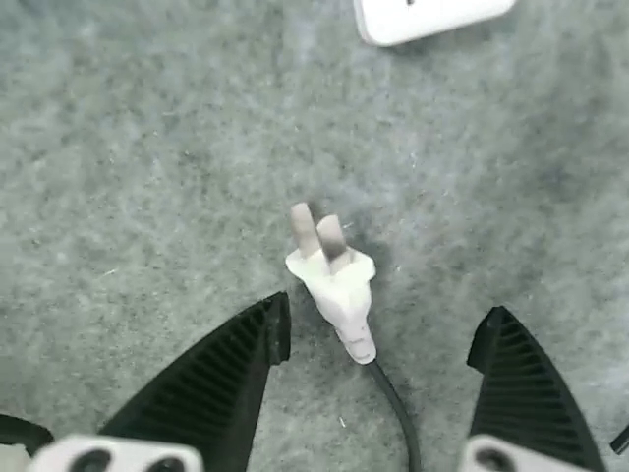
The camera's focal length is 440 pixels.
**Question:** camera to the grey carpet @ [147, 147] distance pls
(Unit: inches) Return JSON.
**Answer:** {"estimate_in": 4.4}

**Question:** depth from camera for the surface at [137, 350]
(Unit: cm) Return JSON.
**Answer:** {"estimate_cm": 13.7}

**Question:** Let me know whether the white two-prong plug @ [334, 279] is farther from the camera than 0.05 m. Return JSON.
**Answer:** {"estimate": true}

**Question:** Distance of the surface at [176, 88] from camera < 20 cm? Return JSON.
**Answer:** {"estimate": true}

